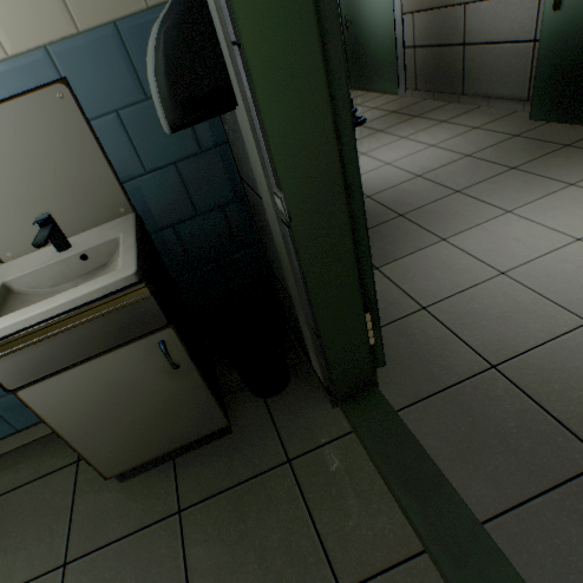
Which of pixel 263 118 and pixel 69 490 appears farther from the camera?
pixel 69 490

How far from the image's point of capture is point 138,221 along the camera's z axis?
157 centimetres

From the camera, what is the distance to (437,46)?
4.82 metres

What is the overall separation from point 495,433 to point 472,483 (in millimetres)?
232

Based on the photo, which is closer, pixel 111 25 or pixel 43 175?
pixel 111 25

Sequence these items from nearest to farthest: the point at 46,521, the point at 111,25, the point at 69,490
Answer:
1. the point at 111,25
2. the point at 46,521
3. the point at 69,490

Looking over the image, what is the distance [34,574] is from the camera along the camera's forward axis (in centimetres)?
142

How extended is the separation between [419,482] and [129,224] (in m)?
1.48

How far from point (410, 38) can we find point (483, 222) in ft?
12.4

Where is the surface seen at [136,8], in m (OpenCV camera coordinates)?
(-0.54, -0.98, 1.33)

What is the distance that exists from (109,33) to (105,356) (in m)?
1.14

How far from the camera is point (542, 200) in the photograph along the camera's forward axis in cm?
272

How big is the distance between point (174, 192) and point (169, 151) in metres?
0.17

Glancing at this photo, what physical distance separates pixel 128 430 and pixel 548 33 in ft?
14.0

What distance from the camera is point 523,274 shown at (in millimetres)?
2173

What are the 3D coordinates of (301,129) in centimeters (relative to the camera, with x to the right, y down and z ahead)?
(2, -45, 107)

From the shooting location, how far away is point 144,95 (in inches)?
57.2

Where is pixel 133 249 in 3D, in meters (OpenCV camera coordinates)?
(-0.55, -0.14, 1.28)

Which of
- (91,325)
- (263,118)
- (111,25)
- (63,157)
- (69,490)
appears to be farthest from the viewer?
(69,490)

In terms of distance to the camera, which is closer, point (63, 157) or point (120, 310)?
point (120, 310)

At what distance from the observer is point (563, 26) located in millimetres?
3227

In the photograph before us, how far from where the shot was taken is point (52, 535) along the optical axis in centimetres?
154

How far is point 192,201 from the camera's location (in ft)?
5.61
